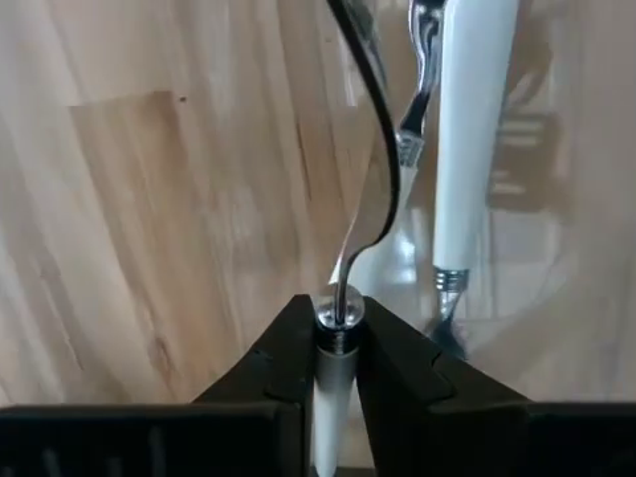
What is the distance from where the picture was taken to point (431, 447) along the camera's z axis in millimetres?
61

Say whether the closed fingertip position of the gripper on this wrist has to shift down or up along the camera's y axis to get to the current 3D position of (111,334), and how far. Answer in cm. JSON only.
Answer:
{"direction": "down", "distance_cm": 2.5}

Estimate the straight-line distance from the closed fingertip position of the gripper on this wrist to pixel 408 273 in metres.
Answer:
0.058

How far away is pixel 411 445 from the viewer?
6.8cm

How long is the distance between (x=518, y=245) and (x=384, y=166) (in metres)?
0.055

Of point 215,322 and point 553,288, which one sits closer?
point 553,288

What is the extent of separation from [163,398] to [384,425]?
15.9 centimetres

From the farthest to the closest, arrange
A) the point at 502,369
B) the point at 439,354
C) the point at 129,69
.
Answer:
the point at 502,369 > the point at 129,69 > the point at 439,354

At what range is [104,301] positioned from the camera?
189mm

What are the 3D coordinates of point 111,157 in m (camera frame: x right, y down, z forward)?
(-0.079, -0.031, 0.162)

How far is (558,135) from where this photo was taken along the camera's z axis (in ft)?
0.444

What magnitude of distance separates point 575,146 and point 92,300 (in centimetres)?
19.8

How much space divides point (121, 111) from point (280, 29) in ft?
0.217

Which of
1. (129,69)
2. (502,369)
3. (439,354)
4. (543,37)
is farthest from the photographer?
(502,369)

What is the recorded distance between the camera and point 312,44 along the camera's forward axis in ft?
0.447

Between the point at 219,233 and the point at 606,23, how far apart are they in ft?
0.457

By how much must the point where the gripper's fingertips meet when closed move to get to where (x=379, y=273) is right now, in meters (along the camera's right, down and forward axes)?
(0.018, -0.007, 0.050)

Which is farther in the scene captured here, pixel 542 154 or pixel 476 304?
pixel 476 304

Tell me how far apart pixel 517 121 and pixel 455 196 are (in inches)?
1.27

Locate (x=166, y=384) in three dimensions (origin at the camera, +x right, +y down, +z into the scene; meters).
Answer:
(-0.073, 0.070, 0.202)

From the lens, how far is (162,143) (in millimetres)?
157

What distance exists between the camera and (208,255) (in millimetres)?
171

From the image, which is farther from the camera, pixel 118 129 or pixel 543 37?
pixel 118 129

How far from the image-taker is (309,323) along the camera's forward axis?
0.087 m

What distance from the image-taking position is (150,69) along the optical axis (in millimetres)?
147

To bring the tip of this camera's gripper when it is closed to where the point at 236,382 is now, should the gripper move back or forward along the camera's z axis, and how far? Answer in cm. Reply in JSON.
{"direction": "back", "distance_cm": 4.7}

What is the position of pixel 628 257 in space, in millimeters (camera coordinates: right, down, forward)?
(103, 6, 146)
